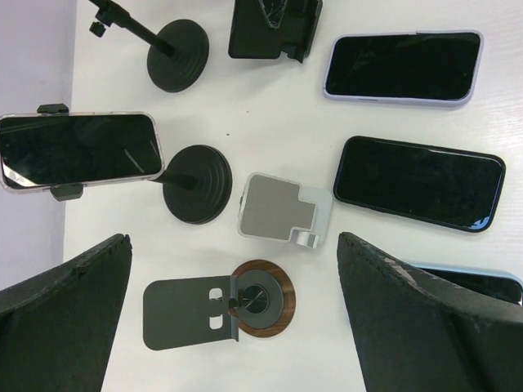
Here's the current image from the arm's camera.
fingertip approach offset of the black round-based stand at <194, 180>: 24.8 cm
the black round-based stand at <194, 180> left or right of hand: left
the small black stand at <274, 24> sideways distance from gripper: 4.5 cm to the right
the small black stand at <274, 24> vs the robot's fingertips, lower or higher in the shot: higher
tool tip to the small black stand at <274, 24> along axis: 32.4 cm
